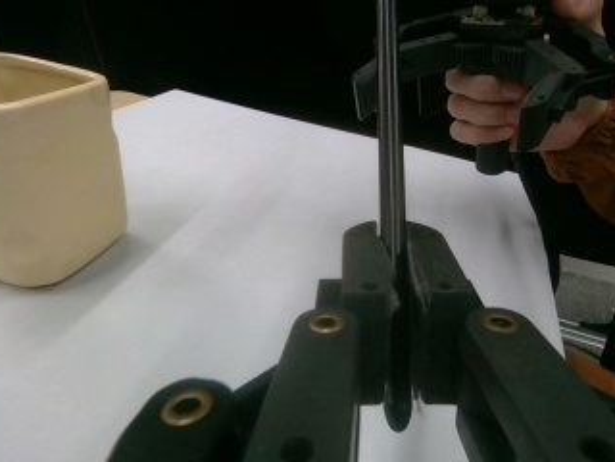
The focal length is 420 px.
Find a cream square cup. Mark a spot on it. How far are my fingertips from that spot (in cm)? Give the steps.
Where the fingertips would meet: pixel (388, 255), depth ≈ 11.2 cm
Cream square cup: pixel (33, 201), depth ≈ 20.9 cm
Forward = object depth - fingertip depth = 20.9 - 11.2 = 9.7 cm
Right of the fingertips ≈ -17.1 cm
Down from the fingertips ≈ -2.2 cm
Distance = √(forward² + right² + down²) = √(9.7² + (-17.1)² + (-2.2)²) = 19.8 cm
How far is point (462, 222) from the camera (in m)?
0.394
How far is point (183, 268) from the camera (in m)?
0.278
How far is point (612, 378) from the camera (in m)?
0.343
